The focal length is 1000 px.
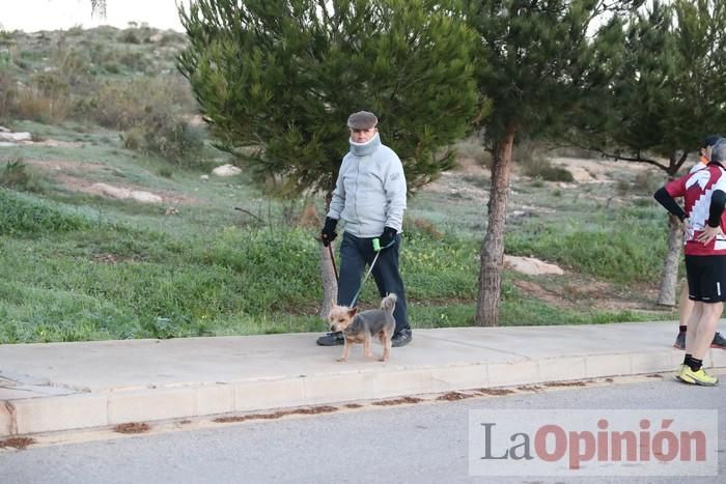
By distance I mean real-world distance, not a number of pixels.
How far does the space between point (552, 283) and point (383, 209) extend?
987 centimetres

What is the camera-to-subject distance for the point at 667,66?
43.7ft

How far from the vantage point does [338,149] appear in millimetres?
10867

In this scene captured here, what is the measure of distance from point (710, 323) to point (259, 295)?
6.38m

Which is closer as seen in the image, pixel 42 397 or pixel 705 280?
pixel 42 397

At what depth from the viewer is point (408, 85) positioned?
10750 mm

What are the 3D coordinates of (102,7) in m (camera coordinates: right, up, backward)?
(-2.27, 2.04, -8.68)

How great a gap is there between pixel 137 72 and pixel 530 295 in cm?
3656

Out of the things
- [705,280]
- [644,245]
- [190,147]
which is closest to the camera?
[705,280]

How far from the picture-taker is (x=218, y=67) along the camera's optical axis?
34.3 ft

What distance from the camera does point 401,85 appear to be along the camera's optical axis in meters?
10.8

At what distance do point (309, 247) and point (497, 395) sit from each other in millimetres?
7849

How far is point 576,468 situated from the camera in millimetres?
5699

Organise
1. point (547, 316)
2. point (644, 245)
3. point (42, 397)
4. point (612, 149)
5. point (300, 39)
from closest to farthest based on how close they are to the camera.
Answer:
point (42, 397)
point (300, 39)
point (547, 316)
point (612, 149)
point (644, 245)

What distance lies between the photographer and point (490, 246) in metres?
13.0

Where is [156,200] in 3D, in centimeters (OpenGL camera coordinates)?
(-421, 84, -2028)

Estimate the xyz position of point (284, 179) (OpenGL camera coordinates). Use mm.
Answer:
(-945, 751, -12016)

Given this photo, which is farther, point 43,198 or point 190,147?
point 190,147

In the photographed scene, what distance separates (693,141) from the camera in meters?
15.9

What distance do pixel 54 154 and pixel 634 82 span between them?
15.0m

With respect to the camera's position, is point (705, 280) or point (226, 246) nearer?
point (705, 280)

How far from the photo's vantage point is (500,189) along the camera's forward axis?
42.6 feet

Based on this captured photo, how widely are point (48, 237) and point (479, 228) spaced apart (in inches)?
432
